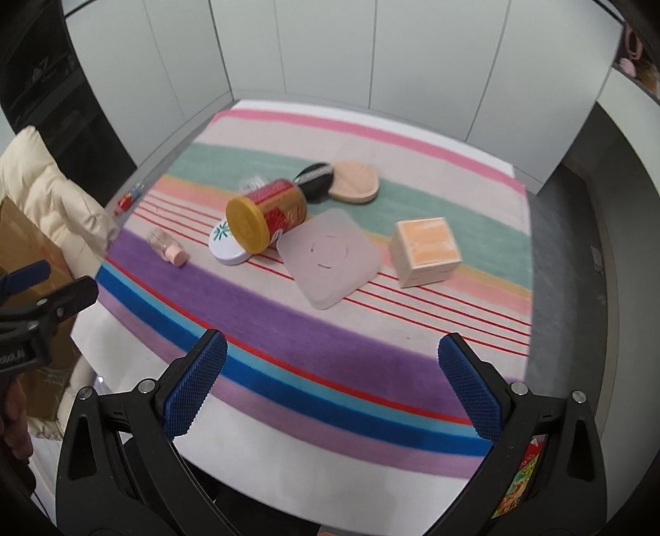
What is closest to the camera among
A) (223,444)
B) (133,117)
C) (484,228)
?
(223,444)

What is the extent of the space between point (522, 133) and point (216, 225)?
113.0 centimetres

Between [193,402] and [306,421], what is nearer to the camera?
[193,402]

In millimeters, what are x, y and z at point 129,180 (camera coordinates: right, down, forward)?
(-1000, -396, 926)

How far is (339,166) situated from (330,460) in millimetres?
316

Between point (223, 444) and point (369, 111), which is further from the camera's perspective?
point (369, 111)

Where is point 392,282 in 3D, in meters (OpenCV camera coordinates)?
(0.061, 0.022, 0.247)

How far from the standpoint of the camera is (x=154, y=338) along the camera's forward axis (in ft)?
0.72

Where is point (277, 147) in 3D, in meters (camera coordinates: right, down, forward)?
(-0.079, -0.166, 0.346)

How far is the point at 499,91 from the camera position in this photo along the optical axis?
641 mm

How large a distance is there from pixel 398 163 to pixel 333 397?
0.976 feet

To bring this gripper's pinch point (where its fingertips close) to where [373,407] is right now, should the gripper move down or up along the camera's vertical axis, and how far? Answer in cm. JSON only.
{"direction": "down", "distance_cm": 9.2}

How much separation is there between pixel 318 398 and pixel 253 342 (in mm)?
78

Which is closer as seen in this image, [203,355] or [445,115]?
[203,355]

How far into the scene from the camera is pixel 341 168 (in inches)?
11.62

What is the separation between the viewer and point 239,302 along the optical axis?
240 millimetres

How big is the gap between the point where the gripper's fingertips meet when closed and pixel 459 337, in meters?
0.06

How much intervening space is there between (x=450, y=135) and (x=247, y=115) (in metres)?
0.92

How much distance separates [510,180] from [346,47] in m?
0.93

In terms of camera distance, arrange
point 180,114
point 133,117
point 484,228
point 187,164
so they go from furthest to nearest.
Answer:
point 180,114 → point 133,117 → point 187,164 → point 484,228

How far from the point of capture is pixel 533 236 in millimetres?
804

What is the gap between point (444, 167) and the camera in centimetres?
32.3

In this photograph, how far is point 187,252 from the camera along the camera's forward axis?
0.27 m

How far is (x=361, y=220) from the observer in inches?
11.06

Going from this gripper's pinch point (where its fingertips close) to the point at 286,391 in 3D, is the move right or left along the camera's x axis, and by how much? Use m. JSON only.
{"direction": "left", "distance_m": 0.040}

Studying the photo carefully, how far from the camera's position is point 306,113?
0.39 metres

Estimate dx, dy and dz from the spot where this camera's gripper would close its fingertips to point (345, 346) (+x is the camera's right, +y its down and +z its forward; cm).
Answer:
(1.2, 4.1, 9.1)
